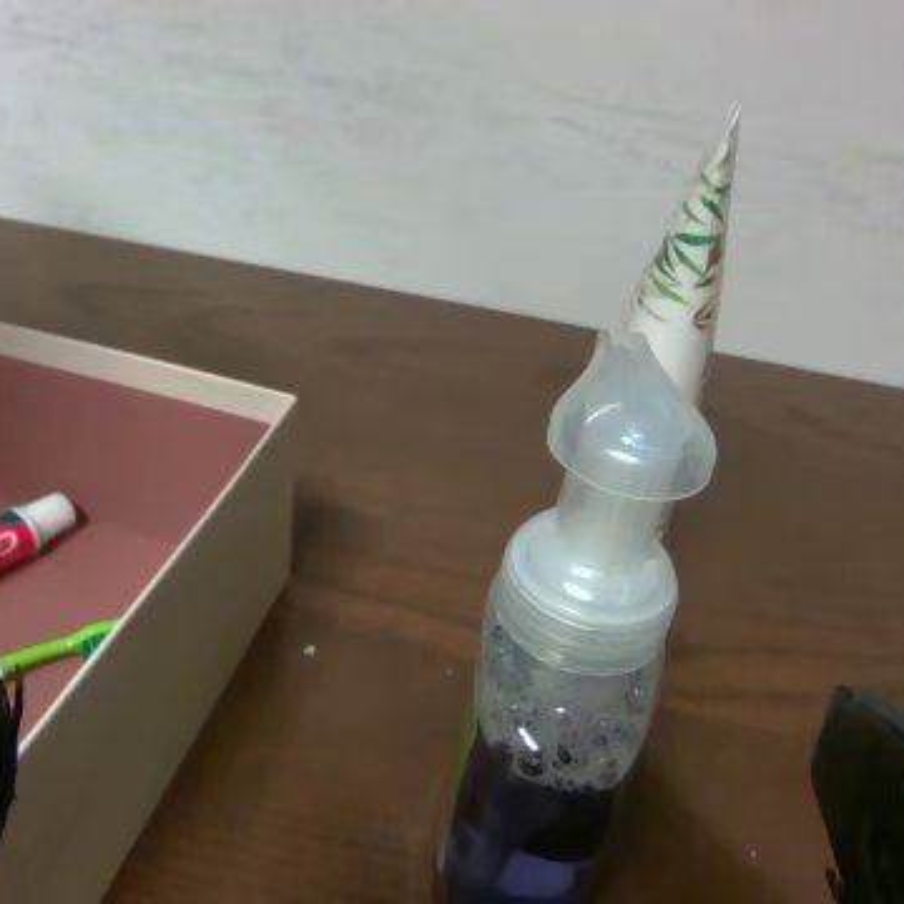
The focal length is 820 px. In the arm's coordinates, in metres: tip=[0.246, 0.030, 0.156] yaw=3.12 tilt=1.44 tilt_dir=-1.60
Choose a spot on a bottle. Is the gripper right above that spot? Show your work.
Bottle: at (583, 588)
Going straight down, the gripper lands: below the picture
Gap right in the picture ≈ 0.038 m
Gap up in the picture ≈ 0.067 m
Picture right, in the arm's axes = (cos(yaw), sin(yaw)) = (cos(3.12), sin(3.12)) = (-1.000, 0.022)
Picture up, in the arm's axes = (-sin(yaw), cos(yaw)) = (-0.022, -1.000)
Move = gap right · picture right + gap up · picture up = 0.038 · (-1.000, 0.022) + 0.067 · (-0.022, -1.000) = (-0.039, -0.066) m
Goal = tip + move = (0.246, 0.030) + (-0.039, -0.066) = (0.207, -0.036) m
Length of the move = √((-0.039)² + (-0.066)²) = 0.077 m
Lined up (within 0.02 m)? 0.077 ≥ 0.02, so no
